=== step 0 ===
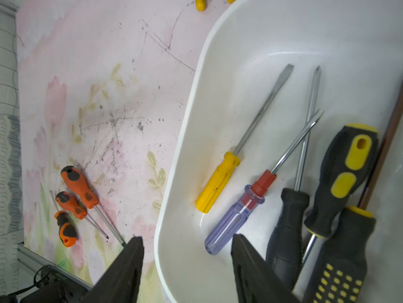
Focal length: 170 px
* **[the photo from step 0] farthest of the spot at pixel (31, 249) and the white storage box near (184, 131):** spot at pixel (31, 249)
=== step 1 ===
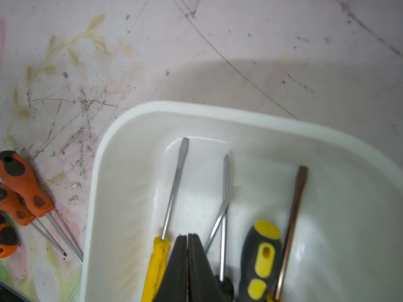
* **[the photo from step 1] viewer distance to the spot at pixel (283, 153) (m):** 0.137
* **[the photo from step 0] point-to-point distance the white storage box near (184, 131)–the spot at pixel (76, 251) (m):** 0.386
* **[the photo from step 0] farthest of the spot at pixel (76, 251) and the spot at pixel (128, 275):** spot at pixel (76, 251)
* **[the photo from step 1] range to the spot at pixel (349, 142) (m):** 0.073
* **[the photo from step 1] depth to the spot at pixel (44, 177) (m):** 0.217
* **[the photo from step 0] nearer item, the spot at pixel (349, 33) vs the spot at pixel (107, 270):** spot at pixel (107, 270)
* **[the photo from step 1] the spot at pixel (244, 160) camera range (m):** 0.145
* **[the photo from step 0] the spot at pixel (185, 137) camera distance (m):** 0.146
